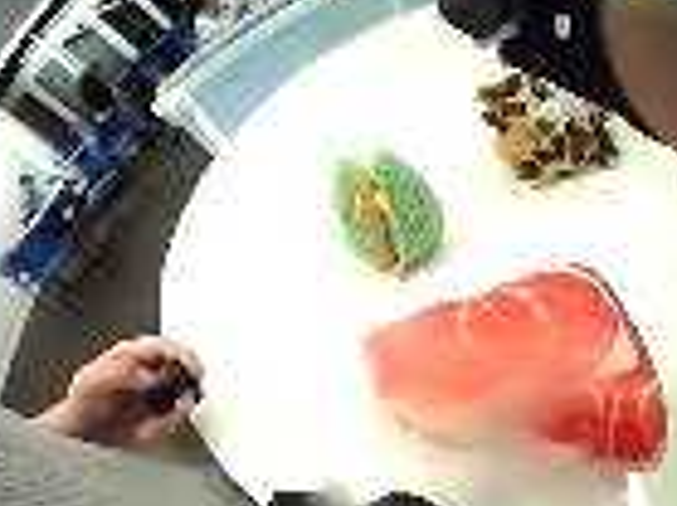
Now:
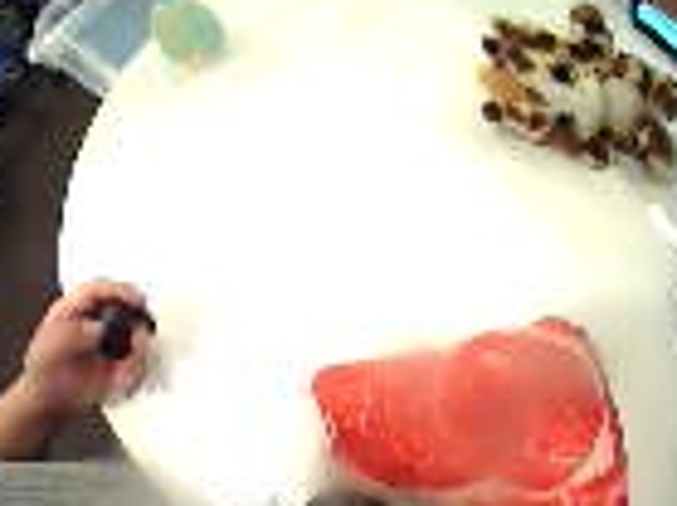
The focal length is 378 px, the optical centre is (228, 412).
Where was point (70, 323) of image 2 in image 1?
moved
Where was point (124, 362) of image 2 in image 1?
moved
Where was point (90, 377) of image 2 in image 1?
moved
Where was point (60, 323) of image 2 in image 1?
moved
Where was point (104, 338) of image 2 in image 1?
moved
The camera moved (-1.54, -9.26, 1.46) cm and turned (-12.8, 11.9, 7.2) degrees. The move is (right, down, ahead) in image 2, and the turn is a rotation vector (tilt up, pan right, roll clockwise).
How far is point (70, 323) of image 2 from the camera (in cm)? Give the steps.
In image 1: it moved, so can't triangulate
Estimated depth ≈ 27.8 cm
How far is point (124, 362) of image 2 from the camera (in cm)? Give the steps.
In image 1: it moved, so can't triangulate
Estimated depth ≈ 29.8 cm
